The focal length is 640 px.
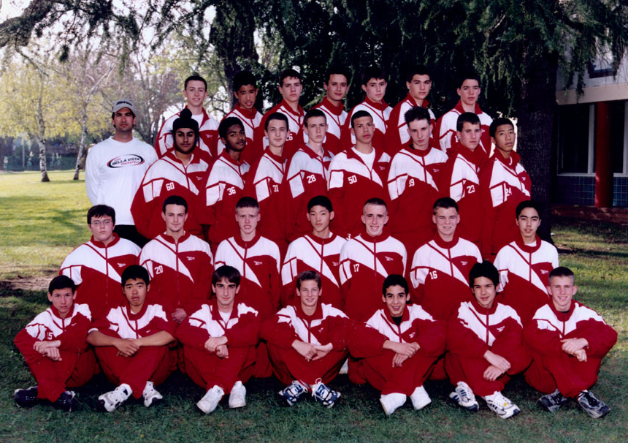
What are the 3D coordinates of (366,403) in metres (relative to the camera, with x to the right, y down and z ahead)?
(0.37, 1.29, 4.51)

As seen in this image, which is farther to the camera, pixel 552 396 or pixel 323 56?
pixel 323 56

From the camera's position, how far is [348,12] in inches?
228

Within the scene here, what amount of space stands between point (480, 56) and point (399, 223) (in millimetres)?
2212

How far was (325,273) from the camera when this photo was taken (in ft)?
17.1

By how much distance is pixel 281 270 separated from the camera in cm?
529

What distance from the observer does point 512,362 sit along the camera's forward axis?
450cm

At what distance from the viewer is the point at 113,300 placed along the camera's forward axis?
5.21 meters

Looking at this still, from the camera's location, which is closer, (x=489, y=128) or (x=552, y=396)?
(x=552, y=396)

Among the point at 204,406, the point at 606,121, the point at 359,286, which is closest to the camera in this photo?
the point at 204,406

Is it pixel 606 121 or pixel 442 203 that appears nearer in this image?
pixel 442 203

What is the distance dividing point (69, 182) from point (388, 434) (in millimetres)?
33809

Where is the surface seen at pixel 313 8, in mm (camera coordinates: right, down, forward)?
(-3, -2010, 6041)

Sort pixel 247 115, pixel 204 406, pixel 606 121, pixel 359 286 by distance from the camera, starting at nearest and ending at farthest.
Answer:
pixel 204 406
pixel 359 286
pixel 247 115
pixel 606 121

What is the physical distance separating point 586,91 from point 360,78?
9.34m

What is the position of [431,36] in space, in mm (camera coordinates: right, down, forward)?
(1167, -1836, 6362)

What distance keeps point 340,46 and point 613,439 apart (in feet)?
14.5

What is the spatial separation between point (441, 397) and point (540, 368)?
736mm

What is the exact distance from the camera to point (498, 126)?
5423 millimetres

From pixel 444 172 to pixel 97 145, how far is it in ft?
10.4

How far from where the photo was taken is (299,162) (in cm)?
567

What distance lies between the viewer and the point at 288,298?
205 inches

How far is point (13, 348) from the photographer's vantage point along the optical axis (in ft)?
19.5
